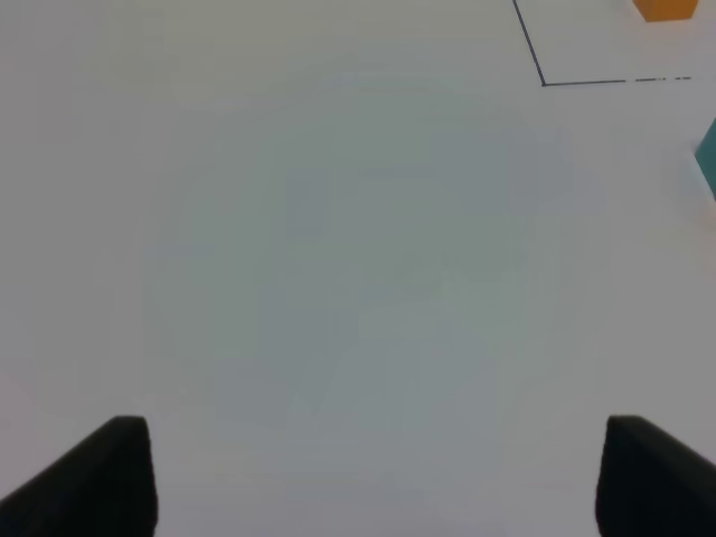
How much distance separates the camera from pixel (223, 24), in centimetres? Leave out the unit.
59.7
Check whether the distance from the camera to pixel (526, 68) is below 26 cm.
No.
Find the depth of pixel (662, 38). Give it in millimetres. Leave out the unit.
576
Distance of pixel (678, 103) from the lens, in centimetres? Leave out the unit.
51.9
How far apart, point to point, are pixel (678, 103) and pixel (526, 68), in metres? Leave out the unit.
0.117
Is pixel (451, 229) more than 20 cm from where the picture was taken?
Yes.
